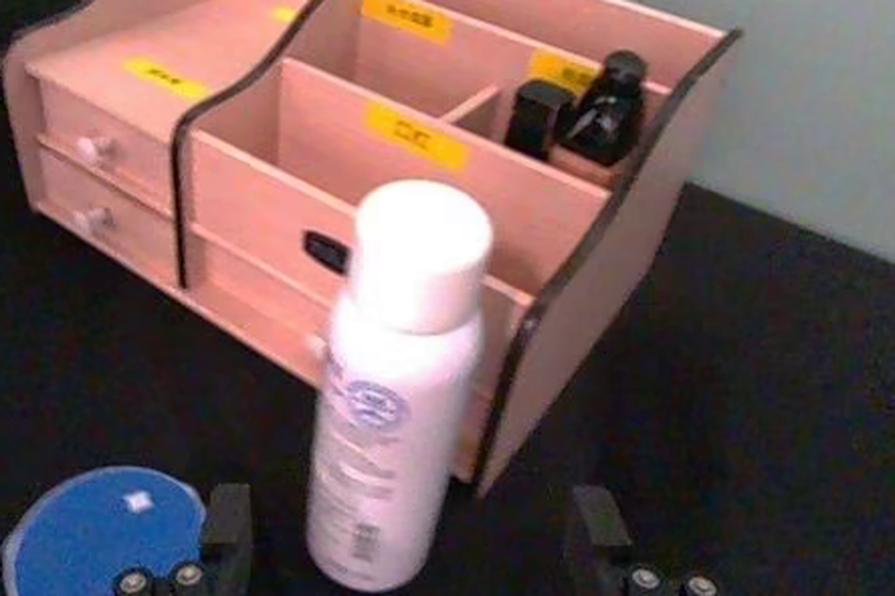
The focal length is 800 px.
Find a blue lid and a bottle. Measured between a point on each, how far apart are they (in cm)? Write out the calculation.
Blue lid: at (112, 520), depth ≈ 22.7 cm
Bottle: at (405, 346), depth ≈ 20.3 cm
Difference in the image plane ≈ 9.8 cm
Depth difference = 22.7 - 20.3 = 2.4 cm
Straight-line distance = sqrt(difference in the image plane^2 + depth difference^2) = sqrt(9.8^2 + 2.4^2) = 10.1 cm
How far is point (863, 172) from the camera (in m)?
0.459
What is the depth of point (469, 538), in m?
0.295
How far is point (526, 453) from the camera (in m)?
0.329
